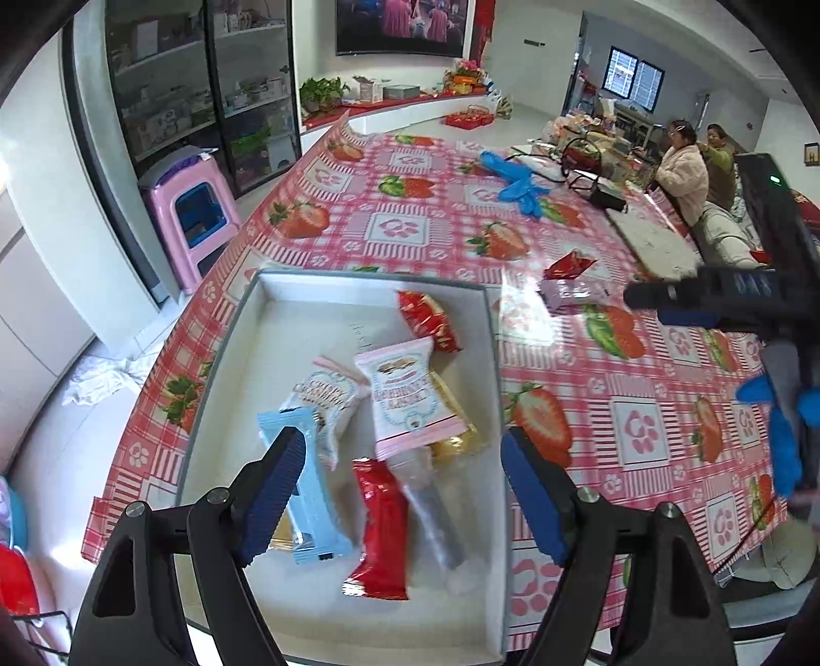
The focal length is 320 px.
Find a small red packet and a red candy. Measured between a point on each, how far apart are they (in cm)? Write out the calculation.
Small red packet: pixel (423, 313), depth: about 23.9 cm
Red candy: pixel (377, 577), depth: about 14.6 cm
Gap in the image plane: about 16.1 cm
Depth gap = 23.9 - 14.6 = 9.3 cm
Total distance = sqrt(gap in the image plane^2 + depth gap^2) = sqrt(16.1^2 + 9.3^2) = 18.6 cm
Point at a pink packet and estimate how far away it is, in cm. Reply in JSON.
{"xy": [411, 417], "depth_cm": 19.1}
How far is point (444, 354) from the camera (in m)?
0.255
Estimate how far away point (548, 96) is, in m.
3.206
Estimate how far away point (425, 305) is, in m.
0.240
